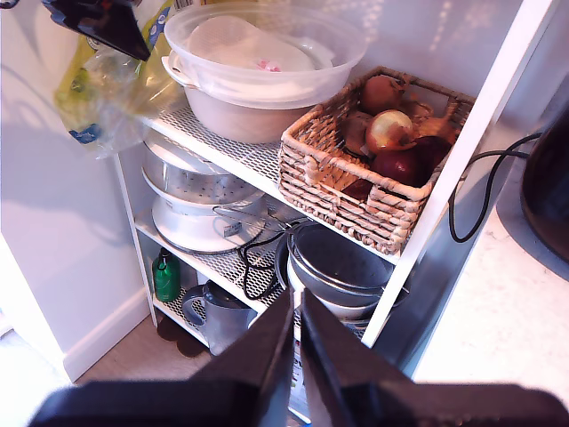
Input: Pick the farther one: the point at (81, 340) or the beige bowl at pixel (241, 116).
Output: The point at (81, 340).
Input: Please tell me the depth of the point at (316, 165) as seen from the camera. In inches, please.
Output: 19.8in.
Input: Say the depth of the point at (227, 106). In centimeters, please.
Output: 58.1cm.
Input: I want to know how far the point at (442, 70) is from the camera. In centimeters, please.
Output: 67.8cm.
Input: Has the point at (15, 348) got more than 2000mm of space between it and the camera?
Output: Nope.
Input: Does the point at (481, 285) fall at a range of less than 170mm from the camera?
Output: Nope.
